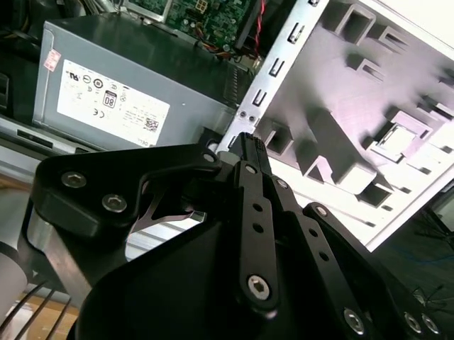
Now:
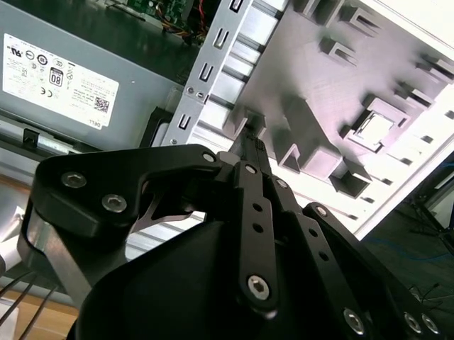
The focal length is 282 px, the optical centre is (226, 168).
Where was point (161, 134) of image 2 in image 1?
hidden
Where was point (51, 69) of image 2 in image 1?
[106, 91]
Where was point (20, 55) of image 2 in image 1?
[77, 79]
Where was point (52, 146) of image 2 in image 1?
hidden
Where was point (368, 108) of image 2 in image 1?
[392, 120]
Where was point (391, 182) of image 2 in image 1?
[409, 191]
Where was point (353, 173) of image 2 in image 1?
[375, 184]
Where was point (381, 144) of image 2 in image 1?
[402, 155]
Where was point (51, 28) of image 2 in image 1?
[110, 55]
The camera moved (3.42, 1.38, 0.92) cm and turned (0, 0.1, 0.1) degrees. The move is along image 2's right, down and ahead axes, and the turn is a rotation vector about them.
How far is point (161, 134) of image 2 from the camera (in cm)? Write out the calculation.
Same point in image 1: hidden, so can't triangulate
Depth by eye ≈ 20.5 cm
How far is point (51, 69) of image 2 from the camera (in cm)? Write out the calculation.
Same point in image 1: (106, 91)
Lens distortion: small
Corrected for the turn = (106, 91) rotated by (0, -0.1, -0.1) degrees = (105, 91)
Disparity in x = 105 - 51 = 54 px
Pixels from centre = 105 - 226 = -121 px
Depth = (focal length * move right - pixels from centre * move ahead) / disparity = (282 * 3.42 - (-121) * 0.92) / 54 = (964.44 - (-111.32)) / 54 = 1075.76 / 54 = 19.9 cm
